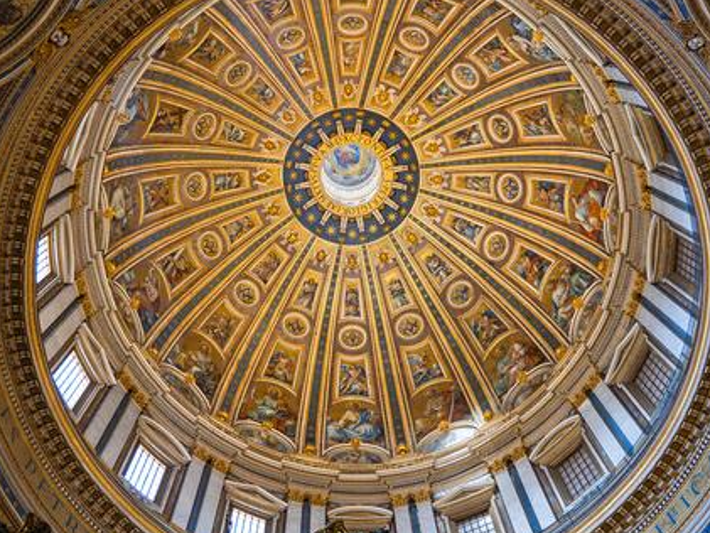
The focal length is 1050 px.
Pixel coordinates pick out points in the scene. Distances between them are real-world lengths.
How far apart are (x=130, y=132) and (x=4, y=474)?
440 inches

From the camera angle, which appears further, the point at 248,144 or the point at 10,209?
the point at 248,144

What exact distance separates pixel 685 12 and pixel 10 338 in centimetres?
1238

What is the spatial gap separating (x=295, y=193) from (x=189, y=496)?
12951mm

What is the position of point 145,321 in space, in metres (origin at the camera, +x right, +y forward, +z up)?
(-5.54, 27.79, -1.45)

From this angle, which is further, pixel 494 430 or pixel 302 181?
pixel 302 181

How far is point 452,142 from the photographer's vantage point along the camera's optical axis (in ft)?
106

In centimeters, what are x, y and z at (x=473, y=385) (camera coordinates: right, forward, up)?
(336, 2996, -338)

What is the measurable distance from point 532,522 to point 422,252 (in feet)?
41.7

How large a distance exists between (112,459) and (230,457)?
193 inches

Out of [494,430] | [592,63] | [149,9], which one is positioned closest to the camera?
[149,9]

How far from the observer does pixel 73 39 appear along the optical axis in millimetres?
16876

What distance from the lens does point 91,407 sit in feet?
72.9

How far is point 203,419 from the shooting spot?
26.6m

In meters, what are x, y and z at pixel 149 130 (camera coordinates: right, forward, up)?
(-5.49, 27.94, 3.62)

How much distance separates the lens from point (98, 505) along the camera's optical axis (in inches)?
772

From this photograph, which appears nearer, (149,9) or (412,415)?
(149,9)

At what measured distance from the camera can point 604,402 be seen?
2359 cm

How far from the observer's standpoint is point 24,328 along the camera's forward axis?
18.5 metres

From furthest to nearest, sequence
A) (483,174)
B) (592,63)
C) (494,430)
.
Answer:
(483,174) > (494,430) > (592,63)

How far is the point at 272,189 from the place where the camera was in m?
33.5

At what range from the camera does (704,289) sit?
1919 cm

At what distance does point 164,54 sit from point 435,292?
11.5 metres
